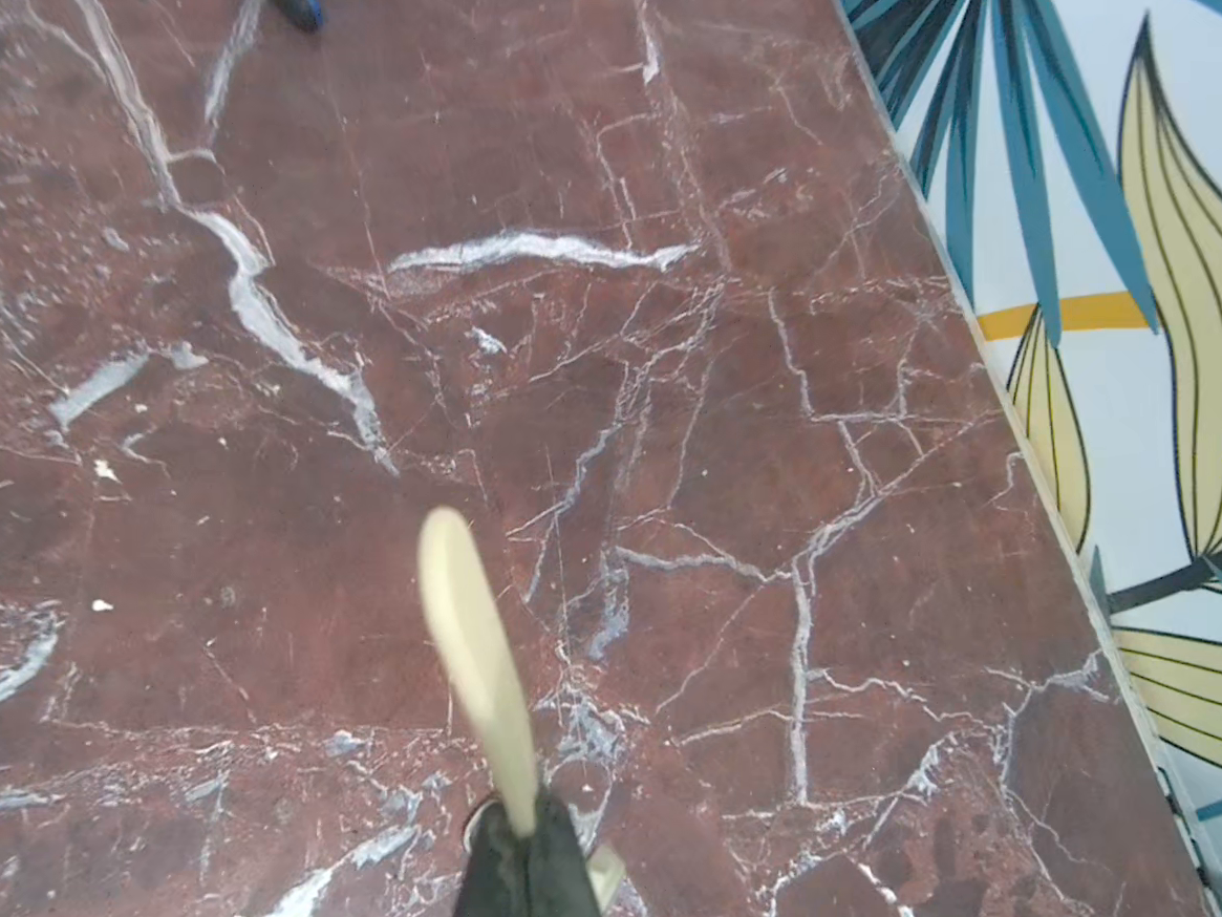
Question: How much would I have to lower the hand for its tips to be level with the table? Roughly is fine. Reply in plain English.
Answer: The drop is 152 mm.

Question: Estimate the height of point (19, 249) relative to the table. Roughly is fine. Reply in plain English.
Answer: Its height is 0 mm.

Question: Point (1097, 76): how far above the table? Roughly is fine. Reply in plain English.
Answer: Its height is 51 mm.

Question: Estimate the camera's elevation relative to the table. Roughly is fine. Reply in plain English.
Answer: It's 254 mm up.

